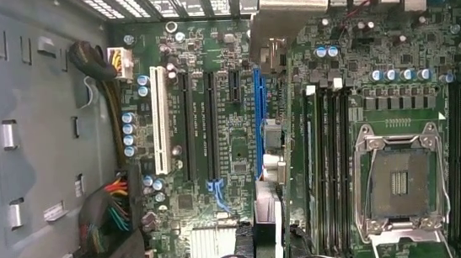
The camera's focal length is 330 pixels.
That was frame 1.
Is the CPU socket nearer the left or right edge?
right

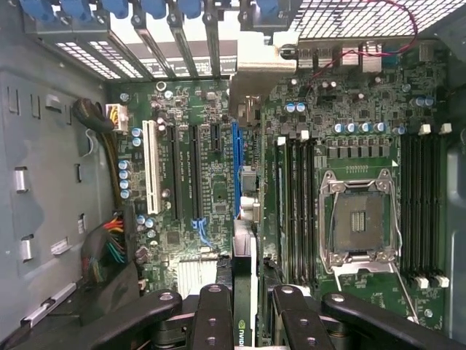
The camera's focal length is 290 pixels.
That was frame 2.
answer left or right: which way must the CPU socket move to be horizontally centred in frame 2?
left

